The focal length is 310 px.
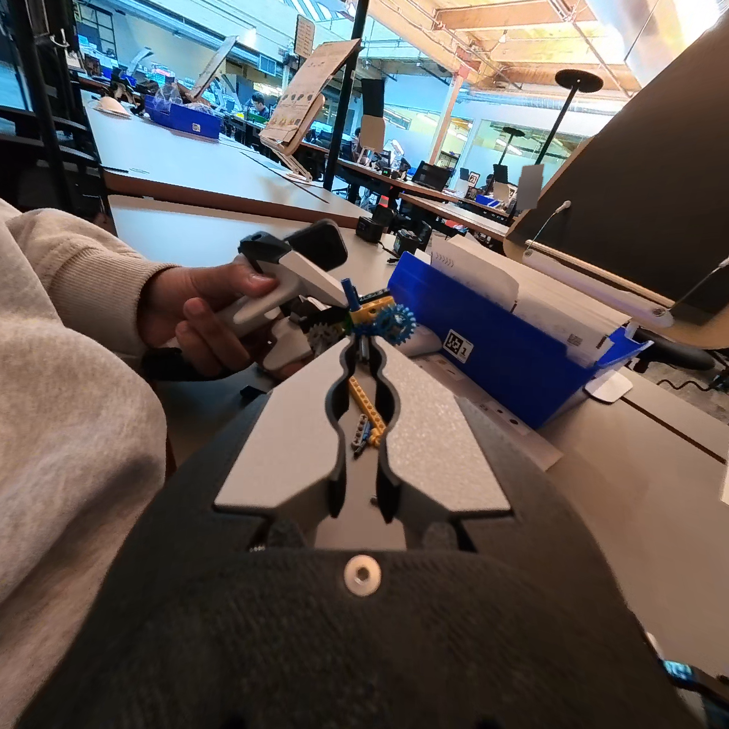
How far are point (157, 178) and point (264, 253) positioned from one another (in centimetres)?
68.2

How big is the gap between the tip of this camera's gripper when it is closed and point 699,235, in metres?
0.477

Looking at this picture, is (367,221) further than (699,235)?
Yes

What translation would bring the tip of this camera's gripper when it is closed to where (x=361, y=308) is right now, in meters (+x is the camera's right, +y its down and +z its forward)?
(-0.001, -0.014, 0.001)

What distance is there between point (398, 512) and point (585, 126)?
7236 millimetres

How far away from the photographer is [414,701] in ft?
0.126

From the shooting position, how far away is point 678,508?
0.306m

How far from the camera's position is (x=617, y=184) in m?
0.442

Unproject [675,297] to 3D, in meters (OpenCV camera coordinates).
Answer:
(0.374, -0.081, 0.368)

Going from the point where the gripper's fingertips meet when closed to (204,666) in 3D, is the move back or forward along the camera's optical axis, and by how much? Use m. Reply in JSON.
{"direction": "back", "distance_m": 0.112}

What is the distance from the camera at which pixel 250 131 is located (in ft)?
14.316

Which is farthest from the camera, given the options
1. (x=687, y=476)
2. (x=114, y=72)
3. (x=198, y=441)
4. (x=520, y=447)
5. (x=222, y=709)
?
(x=114, y=72)

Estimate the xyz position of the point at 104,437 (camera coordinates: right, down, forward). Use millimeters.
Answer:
(-112, 32, 132)

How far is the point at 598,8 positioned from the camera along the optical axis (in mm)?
2878

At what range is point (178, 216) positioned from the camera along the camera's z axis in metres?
0.592

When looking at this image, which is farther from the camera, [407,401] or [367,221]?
[367,221]

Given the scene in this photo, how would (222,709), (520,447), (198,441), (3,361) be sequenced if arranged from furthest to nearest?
1. (520,447)
2. (198,441)
3. (3,361)
4. (222,709)

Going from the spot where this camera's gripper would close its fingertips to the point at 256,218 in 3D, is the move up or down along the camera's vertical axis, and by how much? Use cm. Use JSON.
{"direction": "up", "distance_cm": 33.7}

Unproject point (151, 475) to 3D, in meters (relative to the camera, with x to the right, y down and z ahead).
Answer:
(-0.106, 0.055, 0.152)

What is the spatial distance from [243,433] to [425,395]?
0.054 m

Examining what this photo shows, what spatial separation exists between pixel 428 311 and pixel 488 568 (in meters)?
0.398

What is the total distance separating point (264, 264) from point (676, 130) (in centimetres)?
59.4

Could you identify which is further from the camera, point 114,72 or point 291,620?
point 114,72

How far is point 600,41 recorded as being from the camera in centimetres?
376.8

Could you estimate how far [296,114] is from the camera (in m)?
1.153

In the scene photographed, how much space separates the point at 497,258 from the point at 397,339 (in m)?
0.278

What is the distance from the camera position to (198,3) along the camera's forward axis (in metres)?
4.121
